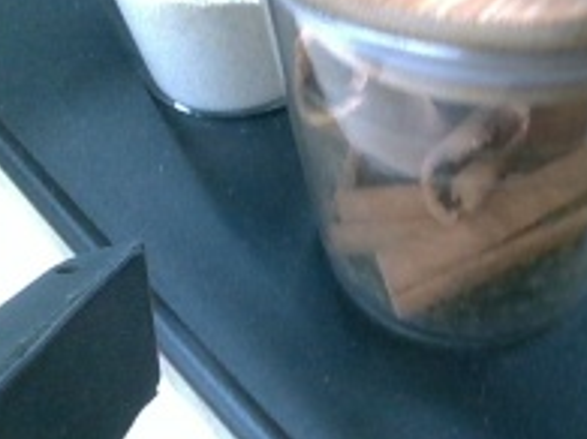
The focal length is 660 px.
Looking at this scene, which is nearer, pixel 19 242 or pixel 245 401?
pixel 245 401

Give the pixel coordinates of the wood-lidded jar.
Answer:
(483, 166)

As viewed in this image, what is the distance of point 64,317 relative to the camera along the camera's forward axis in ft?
0.248

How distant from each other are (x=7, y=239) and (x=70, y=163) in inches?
1.05

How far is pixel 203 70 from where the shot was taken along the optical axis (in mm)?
160

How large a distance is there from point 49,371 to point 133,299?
0.060 feet

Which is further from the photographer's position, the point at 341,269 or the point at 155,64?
the point at 155,64

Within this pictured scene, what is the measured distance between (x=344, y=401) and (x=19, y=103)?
0.122 m

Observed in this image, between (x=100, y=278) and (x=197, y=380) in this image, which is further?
(x=197, y=380)

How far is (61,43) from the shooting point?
200 mm

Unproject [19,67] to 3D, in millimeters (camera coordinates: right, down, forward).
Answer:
(-75, -43, 197)

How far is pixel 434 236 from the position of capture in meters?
0.115

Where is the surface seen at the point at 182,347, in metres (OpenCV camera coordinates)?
(-0.022, 0.026, 0.138)

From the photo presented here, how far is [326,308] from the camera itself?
0.140 metres

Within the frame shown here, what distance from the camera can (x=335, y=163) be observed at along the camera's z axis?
0.106 m

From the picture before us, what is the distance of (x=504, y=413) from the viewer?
0.398 ft

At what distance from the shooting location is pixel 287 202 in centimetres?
15.6

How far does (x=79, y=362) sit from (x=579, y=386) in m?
0.092
